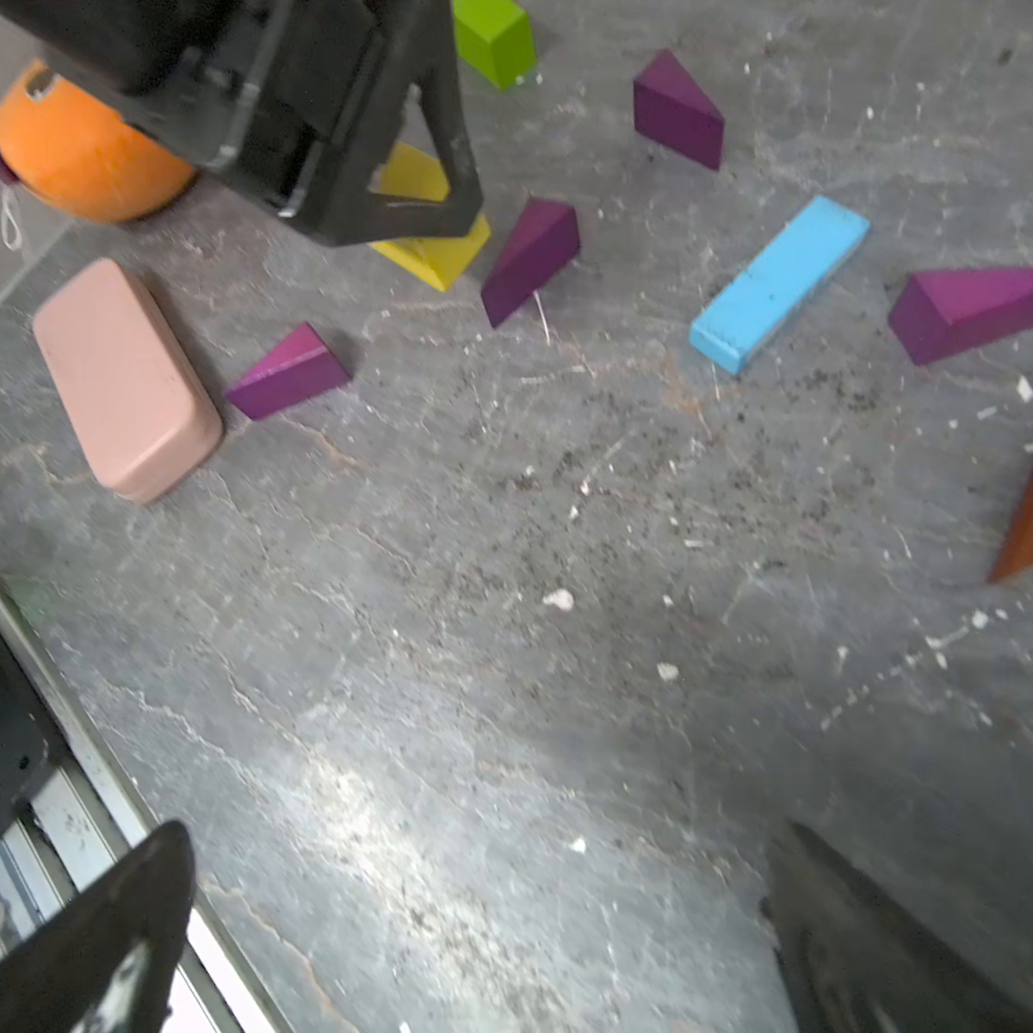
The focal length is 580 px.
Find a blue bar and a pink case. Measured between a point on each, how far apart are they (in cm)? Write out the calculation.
Blue bar: pixel (823, 234), depth: about 26.7 cm
Pink case: pixel (145, 417), depth: about 31.8 cm
Gap in the image plane: about 35.0 cm
Depth gap = 31.8 - 26.7 = 5.1 cm
Total distance = sqrt(gap in the image plane^2 + depth gap^2) = sqrt(35.0^2 + 5.1^2) = 35.4 cm
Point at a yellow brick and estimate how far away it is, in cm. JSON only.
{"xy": [438, 260], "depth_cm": 21.4}
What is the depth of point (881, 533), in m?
0.23
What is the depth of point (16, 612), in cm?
33.7
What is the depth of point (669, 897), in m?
0.21
